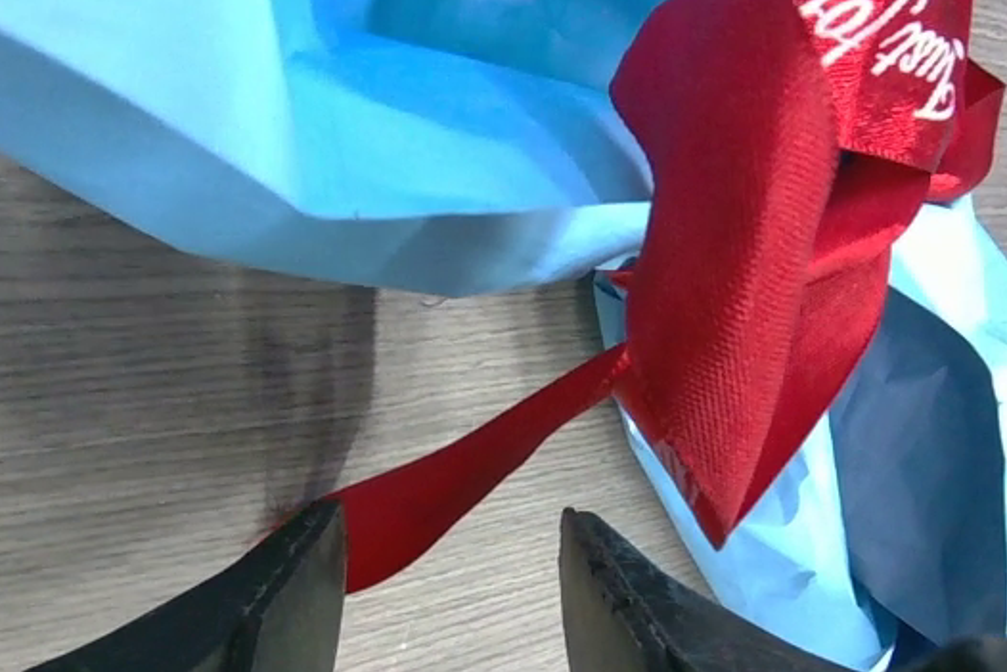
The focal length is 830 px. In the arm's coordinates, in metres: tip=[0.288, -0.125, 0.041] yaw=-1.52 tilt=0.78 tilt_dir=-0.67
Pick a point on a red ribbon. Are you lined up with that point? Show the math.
Red ribbon: at (805, 94)
Where the gripper would land if it went straight down: (388, 485)
Error right in the picture ≈ -0.014 m (measured parallel to the ground, though from here the point appears right of the landing spot)
Error up in the picture ≈ 0.068 m
Picture right, in the arm's axes = (cos(yaw), sin(yaw)) = (cos(-1.52), sin(-1.52)) = (0.051, -0.999)
Picture up, in the arm's axes = (-sin(yaw), cos(yaw)) = (0.999, 0.051)
Move = error right * picture right + error up * picture up = -0.014 * (0.051, -0.999) + 0.068 * (0.999, 0.051) = (0.067, 0.017) m
Target = tip + move = (0.288, -0.125) + (0.067, 0.017) = (0.355, -0.108) m
Distance to move = sqrt(0.067^2 + 0.017^2) = 0.069 m
Lined up (within 0.02 m)? 0.069 >= 0.02, so no
